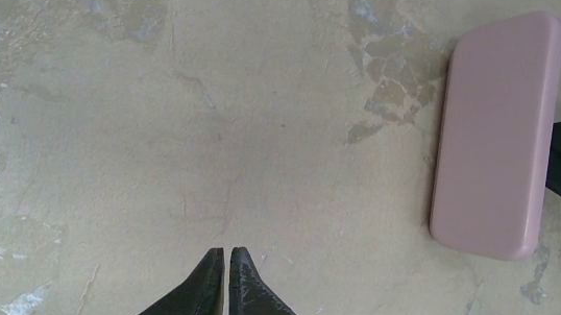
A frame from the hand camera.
(1) I need the approach-axis distance from the fingertips to the pink case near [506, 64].
Solution: 16.0 cm.
(2) Which way should the end effector shift to line up with the pink case, left or right?
Solution: Right.
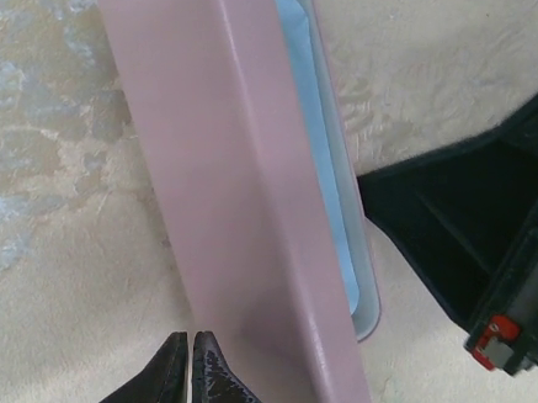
(3) I need the approach-axis distance from the fingertips to the light blue cloth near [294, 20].
Solution: 11.1 cm.
(4) Which way should the end effector shift to line up with the light blue cloth, left or right?
Solution: Right.
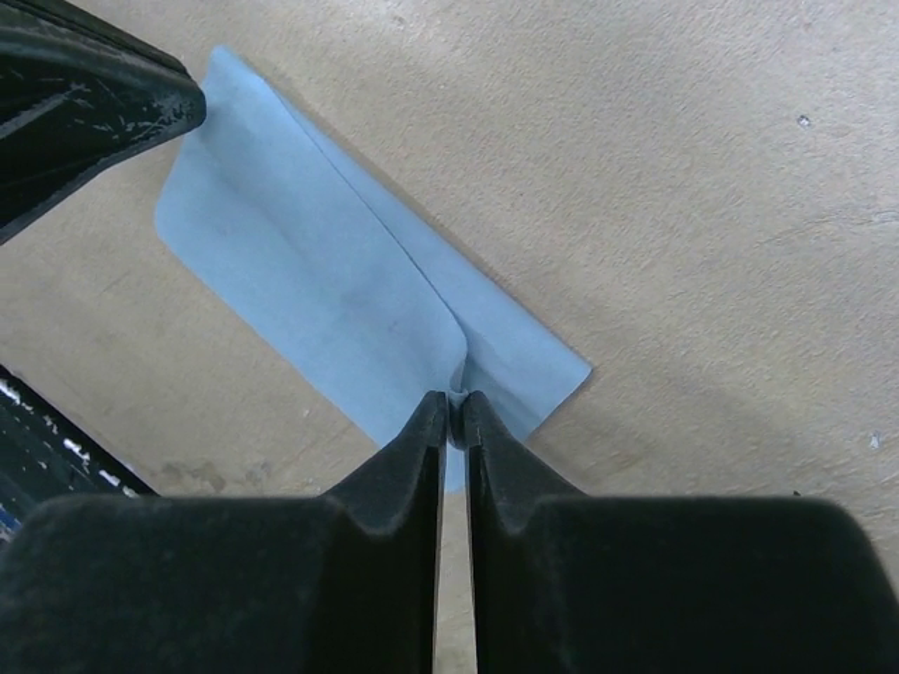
(5) I need the approach-axis distance from the fingertips to the light blue cloth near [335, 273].
Solution: 4.0 cm.
(6) Which way should the end effector shift to line up with the light blue cloth, left or right?
Solution: Left.
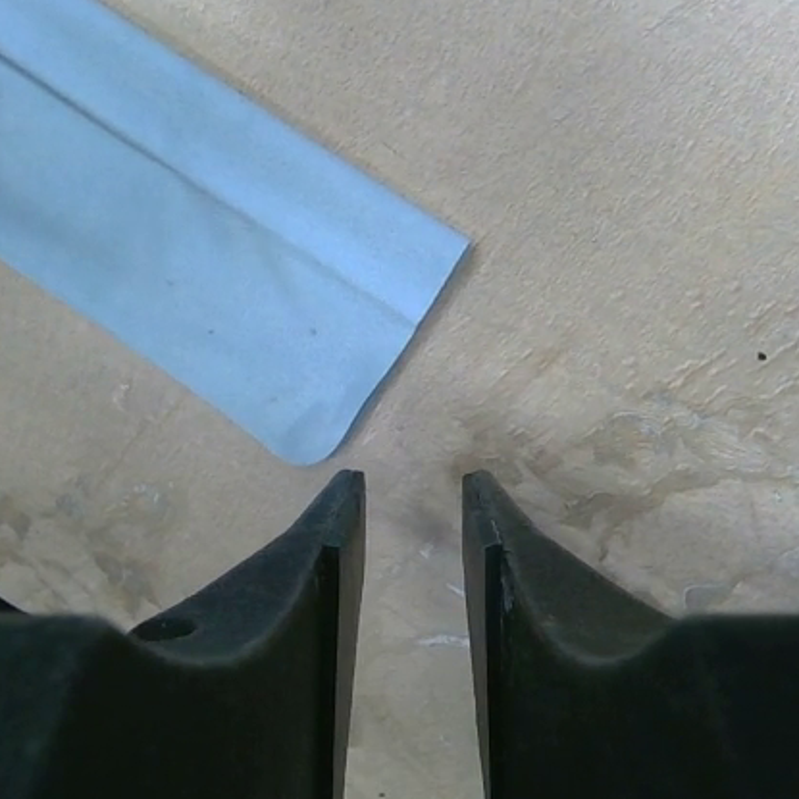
(7) I need the approach-axis distance from the fingertips to the light blue cloth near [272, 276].
Solution: 4.9 cm.
(8) Which way should the end effector shift to line up with the light blue cloth, left or right?
Solution: Left.
